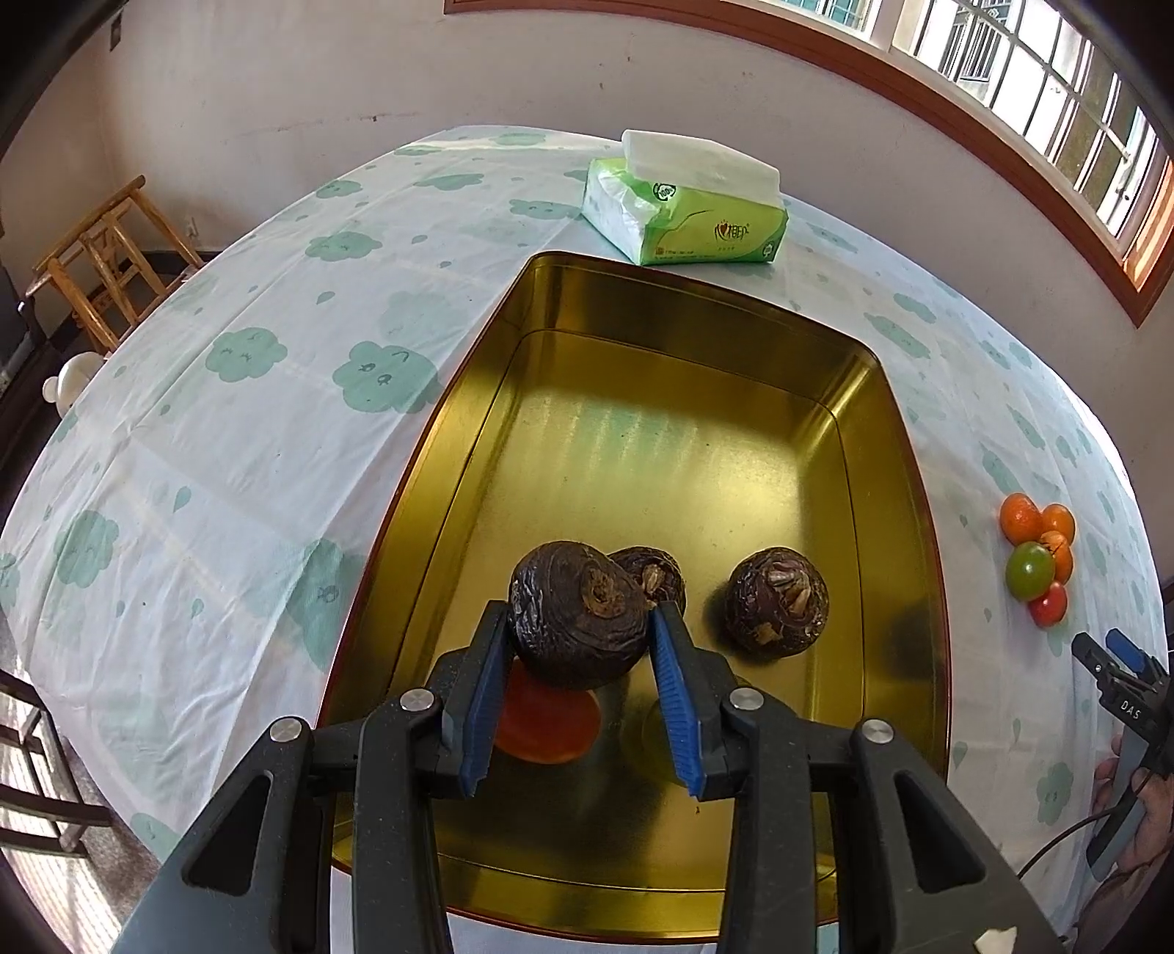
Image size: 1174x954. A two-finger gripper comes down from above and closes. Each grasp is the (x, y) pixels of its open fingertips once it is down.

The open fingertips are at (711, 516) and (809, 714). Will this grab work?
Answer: Yes

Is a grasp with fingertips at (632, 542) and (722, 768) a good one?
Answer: No

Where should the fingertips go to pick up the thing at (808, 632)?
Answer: [[727, 541], [809, 679]]

